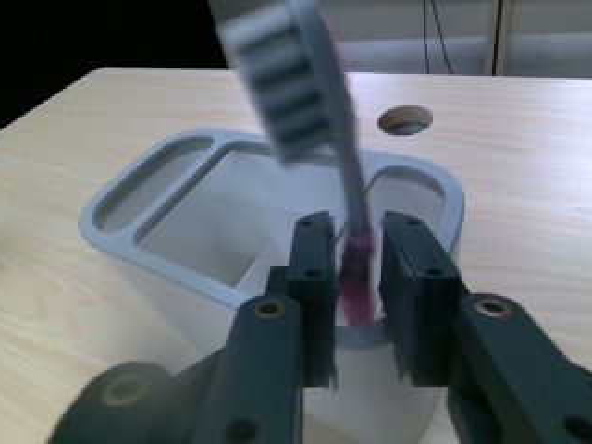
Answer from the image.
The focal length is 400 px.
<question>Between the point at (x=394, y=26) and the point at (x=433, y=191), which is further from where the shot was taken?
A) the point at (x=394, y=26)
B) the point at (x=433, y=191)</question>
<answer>A)</answer>
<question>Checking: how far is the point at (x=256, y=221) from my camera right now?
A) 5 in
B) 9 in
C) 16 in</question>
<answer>B)</answer>
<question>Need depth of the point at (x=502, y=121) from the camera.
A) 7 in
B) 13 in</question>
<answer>B)</answer>
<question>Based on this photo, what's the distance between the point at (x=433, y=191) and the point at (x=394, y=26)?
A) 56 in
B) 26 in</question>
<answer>A)</answer>
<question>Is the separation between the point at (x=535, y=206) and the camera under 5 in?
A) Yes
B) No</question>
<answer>B)</answer>
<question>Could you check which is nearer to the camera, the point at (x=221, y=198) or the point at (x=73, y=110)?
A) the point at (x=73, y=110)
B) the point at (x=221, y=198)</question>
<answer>B)</answer>
